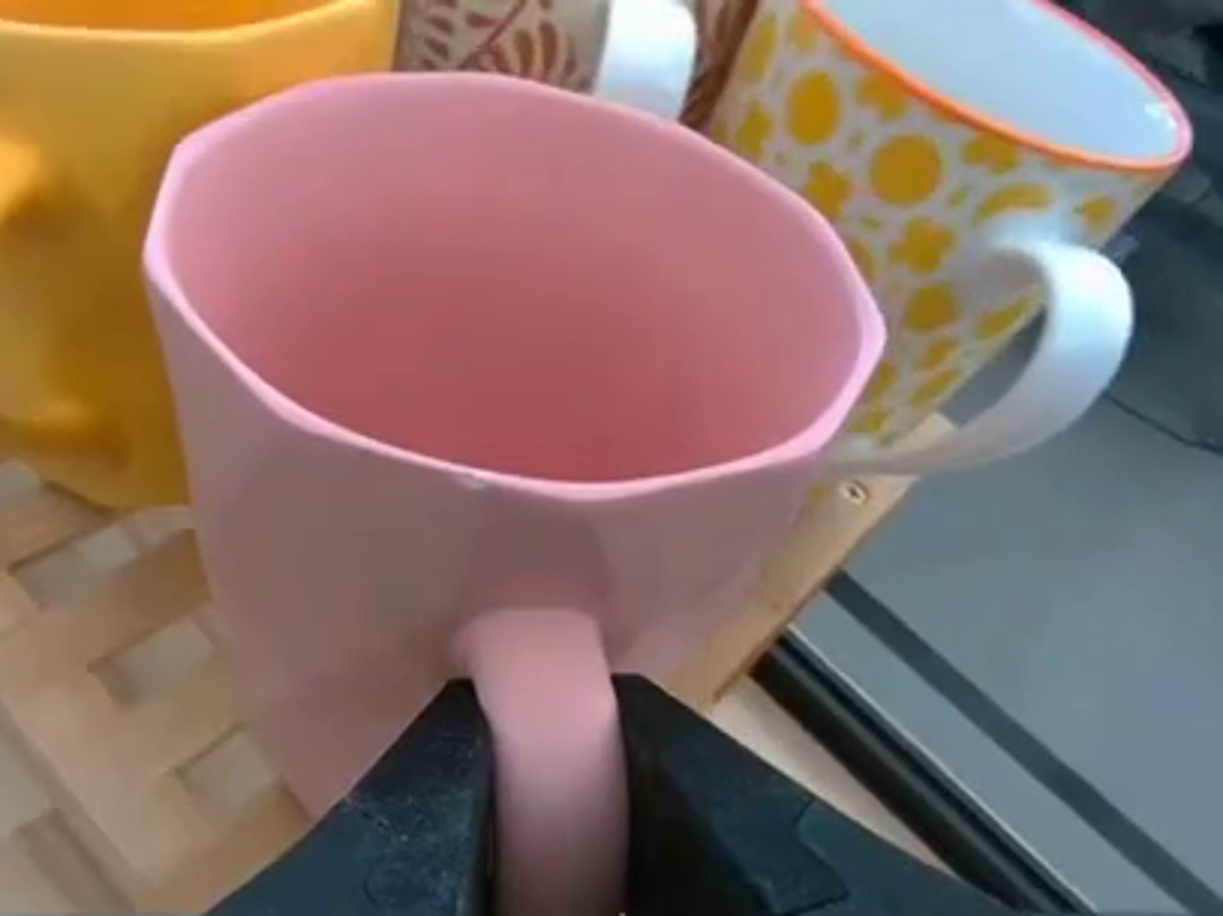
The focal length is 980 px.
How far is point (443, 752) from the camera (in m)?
0.085
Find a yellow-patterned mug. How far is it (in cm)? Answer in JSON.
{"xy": [963, 121], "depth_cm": 16.2}
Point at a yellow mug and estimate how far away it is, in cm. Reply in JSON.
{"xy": [28, 103], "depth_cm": 13.0}
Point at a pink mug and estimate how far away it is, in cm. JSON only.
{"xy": [521, 373], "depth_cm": 16.7}
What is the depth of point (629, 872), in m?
0.095
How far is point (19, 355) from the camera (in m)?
0.154
